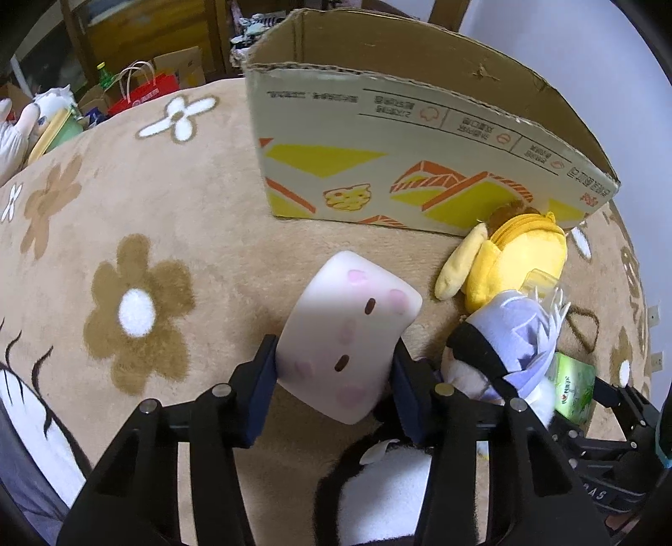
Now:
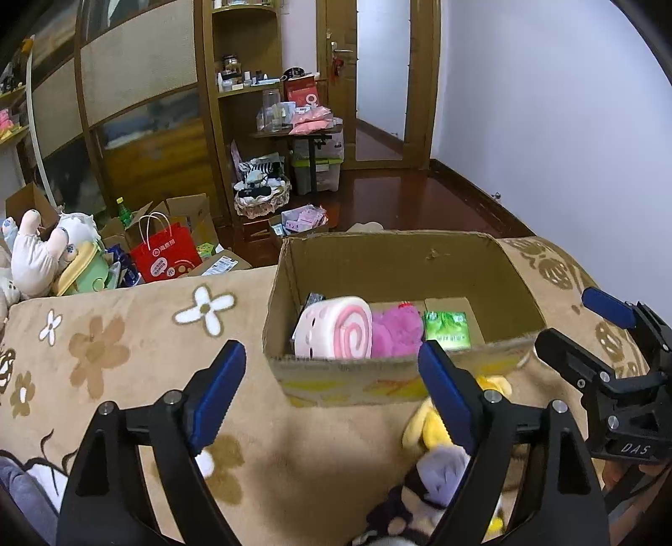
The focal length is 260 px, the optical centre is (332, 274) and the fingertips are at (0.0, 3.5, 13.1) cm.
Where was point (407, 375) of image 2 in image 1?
[469, 165]
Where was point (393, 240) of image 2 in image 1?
[436, 35]
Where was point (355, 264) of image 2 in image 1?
[382, 52]
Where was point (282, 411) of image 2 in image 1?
[259, 225]
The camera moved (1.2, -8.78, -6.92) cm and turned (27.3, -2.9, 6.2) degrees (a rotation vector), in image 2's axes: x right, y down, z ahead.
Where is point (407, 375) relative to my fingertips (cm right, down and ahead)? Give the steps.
In image 1: (469, 165)
Lens distortion: too large to triangulate
Depth: about 18.8 cm
Right of the camera: about 5.9 cm
Down from the camera: about 8.0 cm
Offset = (right, down, depth) - fingertips = (5.9, 8.0, 18.8) - (0.0, 3.5, 13.1) = (5.9, 4.5, 5.7) cm
Between the fingers? no
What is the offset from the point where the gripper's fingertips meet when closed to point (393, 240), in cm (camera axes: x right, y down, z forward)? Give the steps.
In image 1: (436, 35)
Lens distortion: too large to triangulate
Depth: about 27.4 cm
Right of the camera: about 6.6 cm
Down from the camera: about -3.7 cm
Offset = (right, down, depth) - fingertips = (6.6, -3.7, 27.4) - (0.0, 3.5, 13.1) = (6.6, -7.2, 14.3) cm
Between the fingers? no
